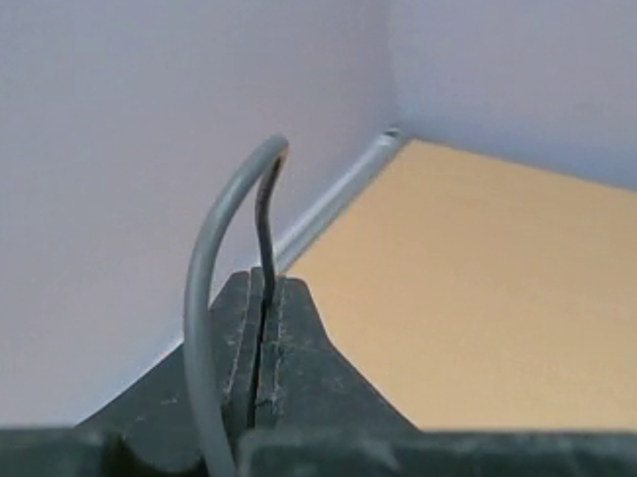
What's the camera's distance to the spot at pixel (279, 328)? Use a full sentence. The spot at pixel (279, 328) has a depth from the camera of 0.111 meters.
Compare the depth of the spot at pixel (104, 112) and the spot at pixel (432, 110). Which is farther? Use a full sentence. Comparing the spot at pixel (432, 110) and the spot at pixel (104, 112), the more distant object is the spot at pixel (432, 110).
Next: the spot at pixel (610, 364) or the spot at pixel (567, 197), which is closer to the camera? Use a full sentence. The nearer to the camera, of the spot at pixel (610, 364) and the spot at pixel (567, 197), is the spot at pixel (610, 364).
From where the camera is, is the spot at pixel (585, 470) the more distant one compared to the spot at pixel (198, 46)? No
